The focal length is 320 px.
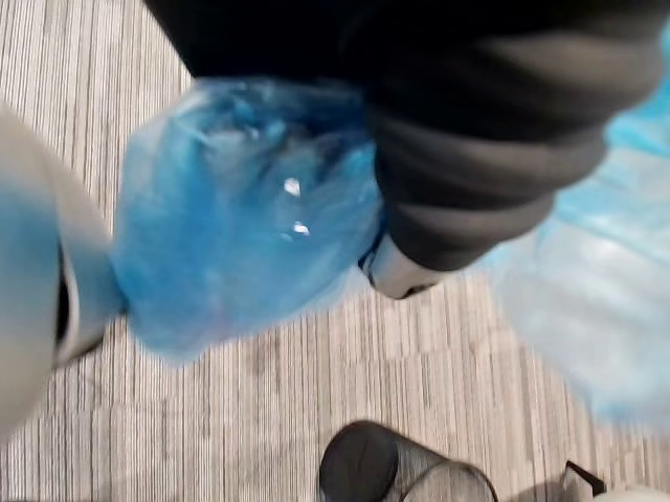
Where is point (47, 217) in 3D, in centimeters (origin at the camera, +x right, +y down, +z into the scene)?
(-9.3, -1.3, 9.9)

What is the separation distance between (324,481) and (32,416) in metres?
0.473

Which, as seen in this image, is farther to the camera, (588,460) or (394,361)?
(588,460)

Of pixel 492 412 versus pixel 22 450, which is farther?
pixel 492 412

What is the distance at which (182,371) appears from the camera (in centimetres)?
52.3

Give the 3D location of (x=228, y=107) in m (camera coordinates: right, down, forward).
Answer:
(-0.029, -0.038, 0.079)

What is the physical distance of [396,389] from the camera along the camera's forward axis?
0.720 meters

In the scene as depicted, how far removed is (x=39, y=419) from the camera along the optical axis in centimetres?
43.0

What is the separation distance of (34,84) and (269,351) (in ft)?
1.759

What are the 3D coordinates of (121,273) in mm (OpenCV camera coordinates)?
(-70, 4, 99)

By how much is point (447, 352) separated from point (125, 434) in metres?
0.681

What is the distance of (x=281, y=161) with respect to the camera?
90 mm

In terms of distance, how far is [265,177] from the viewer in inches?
3.67

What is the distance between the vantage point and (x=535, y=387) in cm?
97.9

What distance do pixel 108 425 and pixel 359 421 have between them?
1.444 feet

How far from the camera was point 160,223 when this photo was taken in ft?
0.338

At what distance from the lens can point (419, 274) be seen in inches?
3.44

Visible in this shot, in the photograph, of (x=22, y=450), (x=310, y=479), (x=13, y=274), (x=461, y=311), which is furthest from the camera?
(x=461, y=311)

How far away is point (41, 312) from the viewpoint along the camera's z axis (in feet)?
0.295

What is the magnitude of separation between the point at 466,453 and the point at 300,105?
3.152ft

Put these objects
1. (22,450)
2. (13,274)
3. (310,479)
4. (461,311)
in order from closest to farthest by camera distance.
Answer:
(13,274) → (22,450) → (310,479) → (461,311)

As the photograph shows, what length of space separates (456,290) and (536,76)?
2.792 ft
